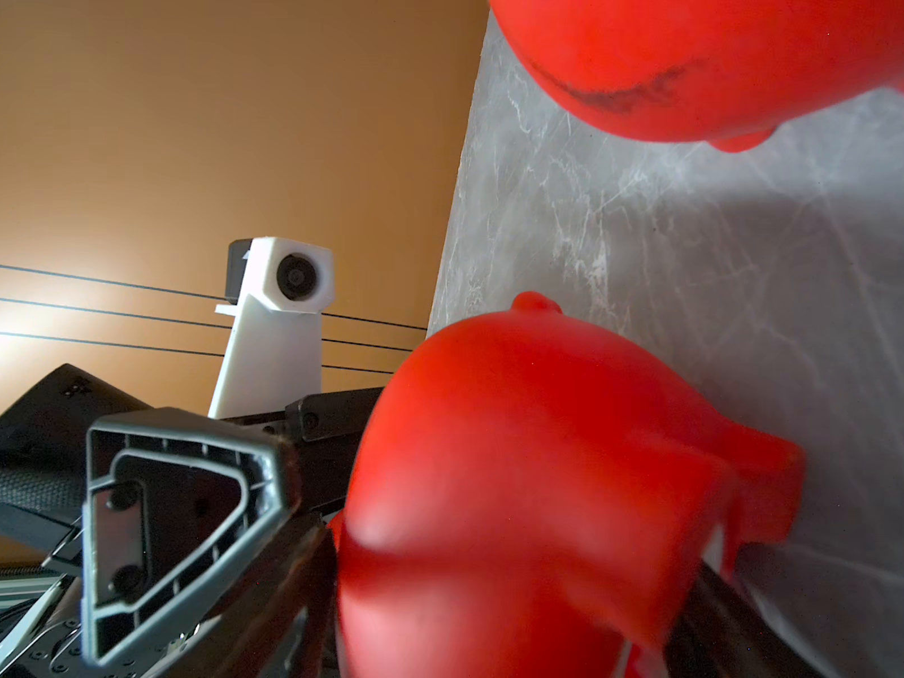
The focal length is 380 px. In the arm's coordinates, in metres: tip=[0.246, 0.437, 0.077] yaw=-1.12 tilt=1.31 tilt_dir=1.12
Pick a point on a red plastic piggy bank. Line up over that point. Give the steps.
Red plastic piggy bank: at (657, 69)
Spot straight below the gripper: (690, 540)
Gap right in the picture ≈ 0.068 m (as if seen from straight overhead; perspective puts the point's pixel left of the landing spot)
Gap up in the picture ≈ 0.077 m
Picture right, in the arm's axes = (cos(yaw), sin(yaw)) = (cos(-1.12), sin(-1.12)) = (0.436, -0.900)
Picture up, in the arm's axes = (-sin(yaw), cos(yaw)) = (0.900, 0.436)
Move = gap right × picture right + gap up × picture up = 0.068 × (0.436, -0.900) + 0.077 × (0.900, 0.436) = (0.099, -0.028) m
New position = tip + move = (0.246, 0.437) + (0.099, -0.028) = (0.345, 0.409) m
Distance to move = √(0.099² + (-0.028)²) = 0.103 m
Lined up before moving (within 0.02 m)? 0.103 ≥ 0.02, so no
